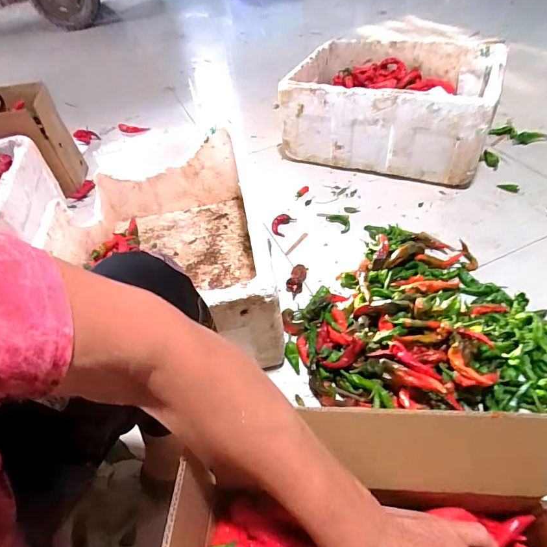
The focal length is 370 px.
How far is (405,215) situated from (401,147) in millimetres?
220

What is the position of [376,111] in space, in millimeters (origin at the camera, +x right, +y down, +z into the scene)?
(300, -471, 1082)

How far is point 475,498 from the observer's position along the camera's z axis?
1.074 feet

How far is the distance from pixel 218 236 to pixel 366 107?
57.2 centimetres

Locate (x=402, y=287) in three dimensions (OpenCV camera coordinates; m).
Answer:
(0.287, 0.032, 0.824)

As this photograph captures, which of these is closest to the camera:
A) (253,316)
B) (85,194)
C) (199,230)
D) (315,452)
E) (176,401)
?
(176,401)

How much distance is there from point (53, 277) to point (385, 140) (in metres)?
1.094

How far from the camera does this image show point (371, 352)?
69.7cm

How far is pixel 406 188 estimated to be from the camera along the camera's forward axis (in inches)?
44.25

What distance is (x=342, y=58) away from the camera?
4.569ft

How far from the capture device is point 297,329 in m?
0.803

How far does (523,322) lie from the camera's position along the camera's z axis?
74.9cm

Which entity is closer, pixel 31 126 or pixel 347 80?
pixel 31 126

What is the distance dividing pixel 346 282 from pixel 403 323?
0.205 meters

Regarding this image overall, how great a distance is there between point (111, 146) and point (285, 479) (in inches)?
64.93

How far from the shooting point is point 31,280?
199 millimetres

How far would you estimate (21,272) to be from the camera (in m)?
0.198

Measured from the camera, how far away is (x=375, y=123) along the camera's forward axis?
1100 mm

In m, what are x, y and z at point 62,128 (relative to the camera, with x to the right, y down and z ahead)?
(-0.691, -0.476, 1.209)

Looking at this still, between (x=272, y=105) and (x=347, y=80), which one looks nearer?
(x=347, y=80)

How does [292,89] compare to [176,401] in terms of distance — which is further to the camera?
[292,89]

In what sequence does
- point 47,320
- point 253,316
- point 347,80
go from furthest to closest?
1. point 347,80
2. point 253,316
3. point 47,320

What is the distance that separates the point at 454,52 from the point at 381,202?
716mm
